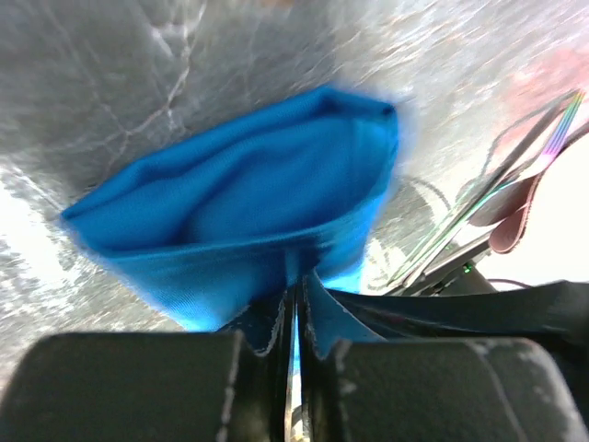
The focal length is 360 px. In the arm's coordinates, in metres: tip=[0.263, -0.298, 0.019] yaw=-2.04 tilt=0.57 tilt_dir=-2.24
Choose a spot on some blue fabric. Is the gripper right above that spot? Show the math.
Blue fabric: pixel (213, 223)
Spot straight below the gripper: (282, 248)
Gap right in the picture: about -0.025 m
Gap up in the picture: about 0.054 m
Picture right, in the arm's axes = (cos(yaw), sin(yaw)) = (cos(-2.04), sin(-2.04)) = (-0.452, -0.892)
Picture up, in the arm's axes = (-sin(yaw), cos(yaw)) = (0.892, -0.452)
Move = gap right * picture right + gap up * picture up = -0.025 * (-0.452, -0.892) + 0.054 * (0.892, -0.452) = (0.059, -0.002) m
Goal = tip + move = (0.263, -0.298) + (0.059, -0.002) = (0.322, -0.300) m
Distance to move = sqrt(0.059^2 + (-0.002)^2) = 0.059 m
Lined up (within 0.02 m)? 0.059 >= 0.02, so no
